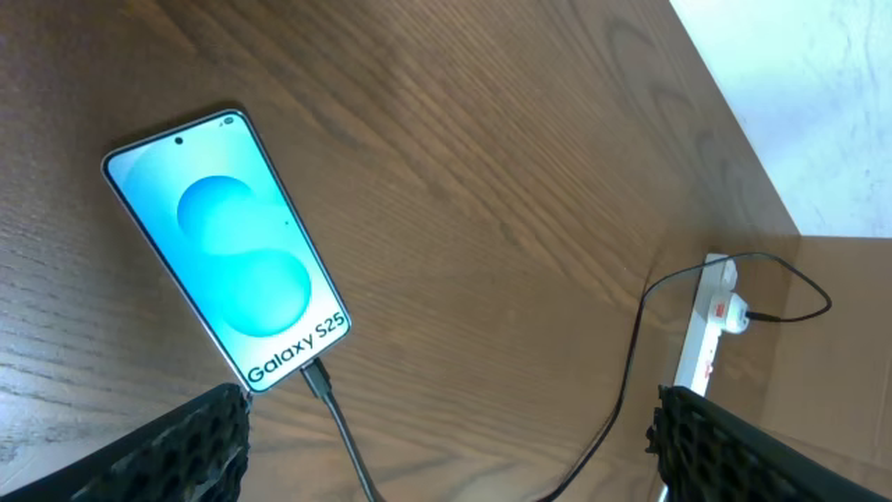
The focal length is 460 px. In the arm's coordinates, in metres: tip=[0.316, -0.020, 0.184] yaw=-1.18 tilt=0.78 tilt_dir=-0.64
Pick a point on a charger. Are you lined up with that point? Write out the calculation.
Charger: at (318, 377)
Spot straight below the gripper: (216, 291)
Error right in the image ≈ 0.058 m
Error up in the image ≈ -0.061 m
Image right, in the arm's axes = (cos(yaw), sin(yaw)) = (cos(-1.18), sin(-1.18)) = (0.381, -0.925)
Image up, in the arm's axes = (-sin(yaw), cos(yaw)) = (0.925, 0.381)
Move = error right × image right + error up × image up = 0.058 × (0.381, -0.925) + (-0.061) × (0.925, 0.381) = (-0.034, -0.077) m
New position = tip + move = (0.316, -0.020) + (-0.034, -0.077) = (0.282, -0.097) m
Length of the move = √((-0.034)² + (-0.077)²) = 0.084 m
Lined up (within 0.02 m)? 0.084 ≥ 0.02, so no
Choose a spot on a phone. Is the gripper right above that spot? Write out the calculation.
Phone: at (230, 251)
Spot straight below the gripper: (216, 291)
Error right in the image ≈ 0.007 m
Error up in the image ≈ 0.021 m
Image right, in the arm's axes = (cos(yaw), sin(yaw)) = (cos(-1.18), sin(-1.18)) = (0.381, -0.925)
Image up, in the arm's axes = (-sin(yaw), cos(yaw)) = (0.925, 0.381)
Move = error right × image right + error up × image up = 0.007 × (0.381, -0.925) + 0.021 × (0.925, 0.381) = (0.022, 0.002) m
New position = tip + move = (0.316, -0.020) + (0.022, 0.002) = (0.338, -0.018) m
Length of the move = √(0.022² + 0.002²) = 0.022 m
Lined up (within 0.02 m)? 0.022 ≥ 0.02, so no
